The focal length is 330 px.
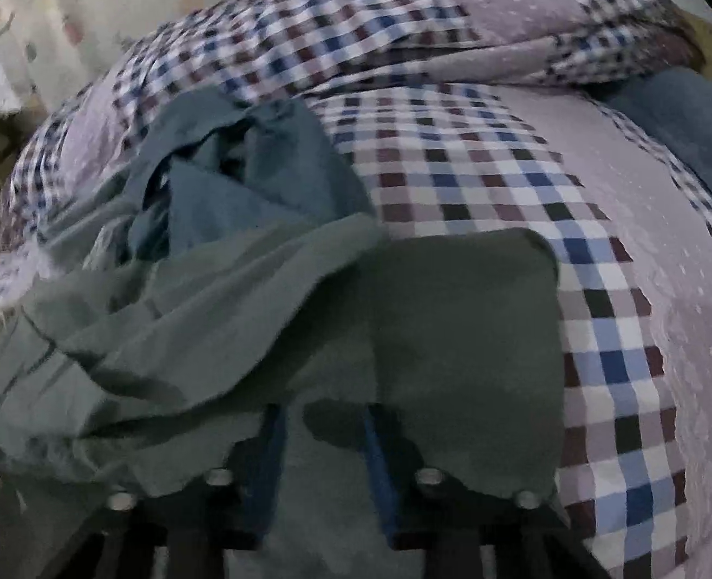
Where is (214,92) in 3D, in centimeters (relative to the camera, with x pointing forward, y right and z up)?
(25.3, -12.5, 18.9)

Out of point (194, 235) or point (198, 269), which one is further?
point (194, 235)

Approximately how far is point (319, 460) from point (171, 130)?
24.7 cm

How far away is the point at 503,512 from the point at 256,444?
71 millimetres

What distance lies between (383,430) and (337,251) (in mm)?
67

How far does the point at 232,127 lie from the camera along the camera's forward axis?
0.209 m

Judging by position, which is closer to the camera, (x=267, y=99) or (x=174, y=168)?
(x=174, y=168)

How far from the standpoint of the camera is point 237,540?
0.055 m

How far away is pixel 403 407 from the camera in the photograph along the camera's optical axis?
0.453 feet

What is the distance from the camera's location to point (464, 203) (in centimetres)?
27.5

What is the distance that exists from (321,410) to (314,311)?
0.041 m

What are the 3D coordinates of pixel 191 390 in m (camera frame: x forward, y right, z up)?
(0.123, -0.069, -0.041)

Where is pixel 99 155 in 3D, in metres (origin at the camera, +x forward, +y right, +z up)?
(0.484, -0.497, 0.290)

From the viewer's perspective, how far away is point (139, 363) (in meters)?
0.124

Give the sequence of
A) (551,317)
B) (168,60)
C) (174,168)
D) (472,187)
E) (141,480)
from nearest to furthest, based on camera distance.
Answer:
1. (141,480)
2. (551,317)
3. (174,168)
4. (472,187)
5. (168,60)

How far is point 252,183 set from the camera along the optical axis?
17.1 cm

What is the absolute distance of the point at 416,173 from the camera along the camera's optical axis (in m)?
0.309

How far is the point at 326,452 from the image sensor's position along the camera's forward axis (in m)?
0.130

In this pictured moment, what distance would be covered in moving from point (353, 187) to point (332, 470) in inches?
5.64

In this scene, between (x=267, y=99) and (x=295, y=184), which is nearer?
(x=295, y=184)

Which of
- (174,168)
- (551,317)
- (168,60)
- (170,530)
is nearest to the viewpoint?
(170,530)

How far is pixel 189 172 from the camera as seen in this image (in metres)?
0.182

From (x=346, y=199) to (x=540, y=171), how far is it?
0.247m
